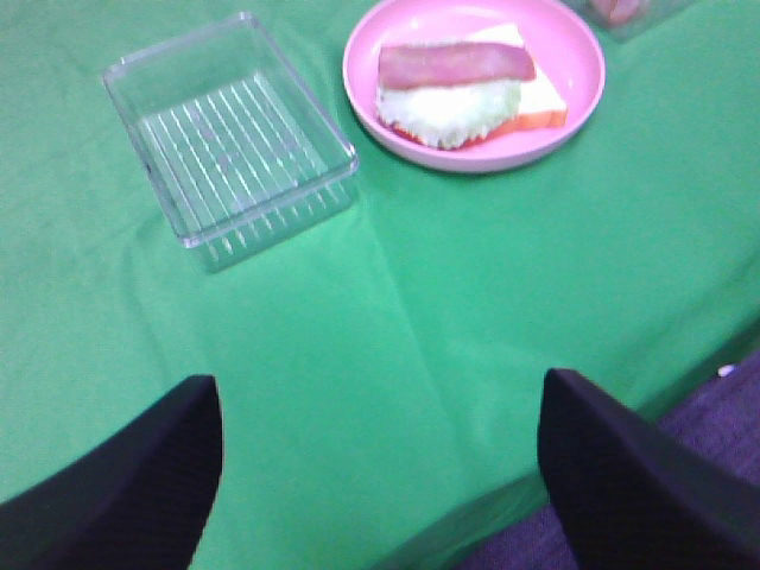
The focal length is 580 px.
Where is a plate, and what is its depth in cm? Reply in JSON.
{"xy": [561, 40], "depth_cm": 50.6}
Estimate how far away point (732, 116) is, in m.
0.478
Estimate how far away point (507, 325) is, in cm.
38.7
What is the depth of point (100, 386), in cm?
37.4
